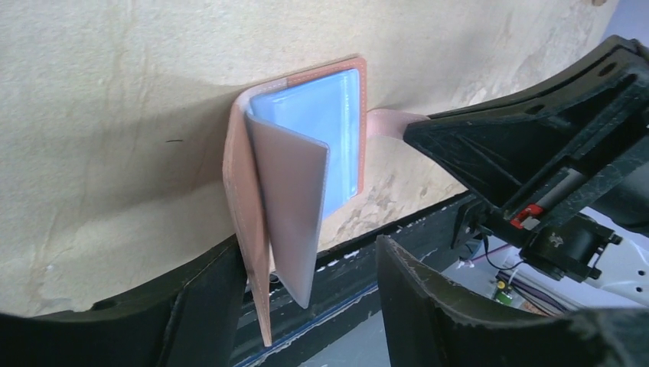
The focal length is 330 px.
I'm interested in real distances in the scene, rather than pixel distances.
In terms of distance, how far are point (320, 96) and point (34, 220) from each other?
14.3 centimetres

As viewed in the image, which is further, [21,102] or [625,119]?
[625,119]

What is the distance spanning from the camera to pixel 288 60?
0.174 metres

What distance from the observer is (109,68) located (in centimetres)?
12.4

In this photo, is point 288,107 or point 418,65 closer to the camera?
point 288,107

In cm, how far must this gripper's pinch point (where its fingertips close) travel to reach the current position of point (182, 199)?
7.2

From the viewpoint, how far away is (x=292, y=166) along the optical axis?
125mm

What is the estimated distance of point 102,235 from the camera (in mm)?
149

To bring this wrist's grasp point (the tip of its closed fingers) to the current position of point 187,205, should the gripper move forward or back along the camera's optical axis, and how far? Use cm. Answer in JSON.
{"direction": "forward", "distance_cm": 2.3}

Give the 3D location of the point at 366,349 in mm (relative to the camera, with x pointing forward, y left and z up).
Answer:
(416, -47, -208)

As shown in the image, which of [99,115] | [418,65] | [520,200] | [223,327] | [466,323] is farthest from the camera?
[418,65]

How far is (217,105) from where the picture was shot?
15.9cm

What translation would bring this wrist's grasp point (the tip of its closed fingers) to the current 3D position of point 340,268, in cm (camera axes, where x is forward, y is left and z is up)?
(14.8, -1.7, -5.0)

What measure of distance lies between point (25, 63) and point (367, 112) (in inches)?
7.07

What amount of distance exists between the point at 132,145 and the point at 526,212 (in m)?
0.211

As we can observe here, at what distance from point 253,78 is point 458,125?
12.4cm

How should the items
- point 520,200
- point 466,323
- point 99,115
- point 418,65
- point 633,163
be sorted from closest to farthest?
1. point 466,323
2. point 99,115
3. point 633,163
4. point 520,200
5. point 418,65

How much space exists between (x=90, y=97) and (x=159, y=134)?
2.9 centimetres

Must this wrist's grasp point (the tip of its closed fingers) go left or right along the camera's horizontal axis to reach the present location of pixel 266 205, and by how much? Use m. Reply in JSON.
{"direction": "left", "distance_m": 0.021}

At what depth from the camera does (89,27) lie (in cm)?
11.5

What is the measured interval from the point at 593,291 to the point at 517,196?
685 mm

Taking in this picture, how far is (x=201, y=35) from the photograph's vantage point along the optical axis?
14.1 cm

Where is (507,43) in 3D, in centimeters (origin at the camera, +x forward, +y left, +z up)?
(33.4, -18.3, 14.7)

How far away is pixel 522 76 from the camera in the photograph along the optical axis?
395 mm

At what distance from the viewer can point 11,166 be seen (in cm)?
11.7

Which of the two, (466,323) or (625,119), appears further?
(625,119)

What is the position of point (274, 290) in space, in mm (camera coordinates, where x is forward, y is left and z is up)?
(247, 42, -79)
